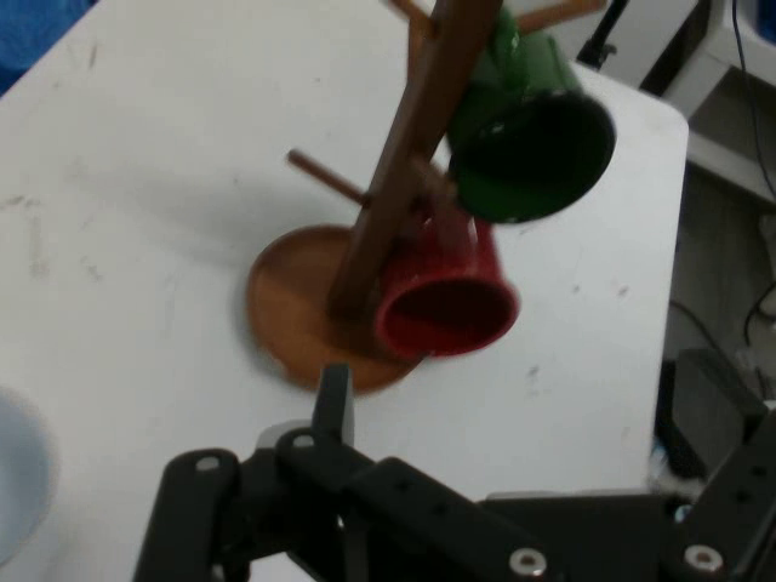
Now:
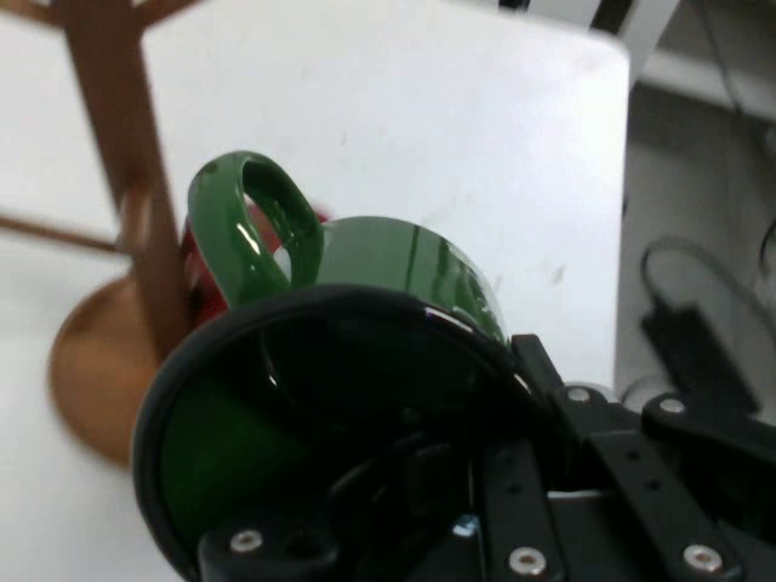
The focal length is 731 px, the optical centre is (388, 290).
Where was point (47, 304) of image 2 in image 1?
[238, 244]
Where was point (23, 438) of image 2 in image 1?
[220, 340]
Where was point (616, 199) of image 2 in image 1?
[671, 241]
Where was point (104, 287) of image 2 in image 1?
[287, 238]
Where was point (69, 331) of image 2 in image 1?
[261, 266]
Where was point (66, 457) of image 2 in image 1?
[252, 360]
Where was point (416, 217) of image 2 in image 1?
[517, 228]
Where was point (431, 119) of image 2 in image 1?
hidden
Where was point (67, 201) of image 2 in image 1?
[252, 168]
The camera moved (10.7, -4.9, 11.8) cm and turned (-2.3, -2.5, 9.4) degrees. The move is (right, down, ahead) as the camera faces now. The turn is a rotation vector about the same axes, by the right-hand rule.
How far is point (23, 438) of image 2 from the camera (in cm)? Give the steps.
Same point in image 1: (220, 340)
Lens distortion: small
Without the rotation = (220, 340) rotated by (2.3, 2.5, -9.4) degrees = (261, 334)
Shift in x = 261 − 23 = 238 px
Pixels from centre = 261 − 388 = -127 px
Depth = (focal length × move right − pixels from centre × move ahead) ÷ shift = (731 × 10.7 − (-127) × 11.8) ÷ 238 = (7821.7 − (-1498.6)) ÷ 238 = 9320.3 ÷ 238 = 39.2 cm
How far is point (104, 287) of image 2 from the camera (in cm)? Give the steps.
Same point in image 1: (287, 238)
Lens distortion: small
Without the rotation = (287, 238) rotated by (2.3, 2.5, -9.4) degrees = (309, 223)
Shift in x = 309 − 104 = 205 px
Pixels from centre = 309 − 388 = -79 px
Depth = (focal length × move right − pixels from centre × move ahead) ÷ shift = (731 × 10.7 − (-79) × 11.8) ÷ 205 = (7821.7 − (-932.2)) ÷ 205 = 8753.9 ÷ 205 = 42.7 cm
